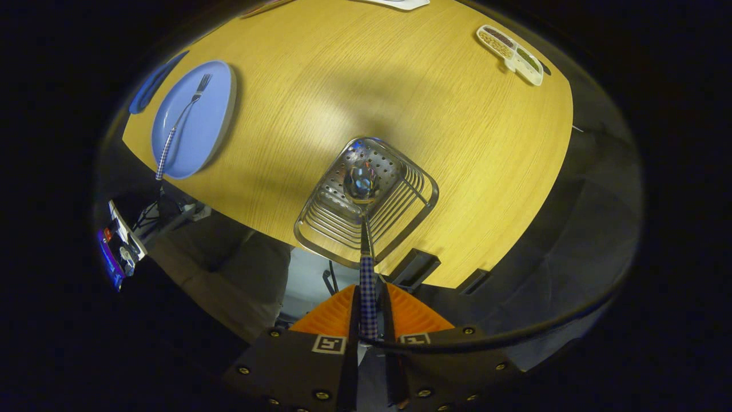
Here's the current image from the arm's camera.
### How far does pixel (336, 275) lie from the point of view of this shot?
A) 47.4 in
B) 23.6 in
A

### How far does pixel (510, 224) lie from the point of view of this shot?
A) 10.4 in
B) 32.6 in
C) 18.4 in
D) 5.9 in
A

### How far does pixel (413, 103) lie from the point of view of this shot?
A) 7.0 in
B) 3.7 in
A

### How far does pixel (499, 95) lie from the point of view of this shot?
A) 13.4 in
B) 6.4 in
B

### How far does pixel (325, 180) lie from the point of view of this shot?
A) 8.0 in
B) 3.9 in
A

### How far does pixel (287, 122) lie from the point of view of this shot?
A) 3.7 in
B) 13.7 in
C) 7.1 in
C

